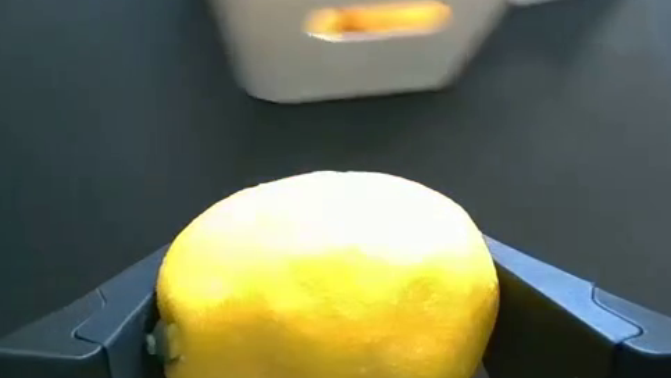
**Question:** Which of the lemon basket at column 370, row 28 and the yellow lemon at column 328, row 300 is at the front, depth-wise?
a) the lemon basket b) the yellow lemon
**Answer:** b

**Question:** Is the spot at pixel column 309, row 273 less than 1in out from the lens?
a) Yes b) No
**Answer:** b

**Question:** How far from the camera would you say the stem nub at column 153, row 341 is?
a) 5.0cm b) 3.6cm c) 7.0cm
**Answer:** c

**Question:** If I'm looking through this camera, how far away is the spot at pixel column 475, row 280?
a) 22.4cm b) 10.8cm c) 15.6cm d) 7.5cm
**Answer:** d

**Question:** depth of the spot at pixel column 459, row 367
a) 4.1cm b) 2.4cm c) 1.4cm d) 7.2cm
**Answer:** d

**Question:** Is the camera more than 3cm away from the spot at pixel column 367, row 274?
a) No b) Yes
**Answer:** b

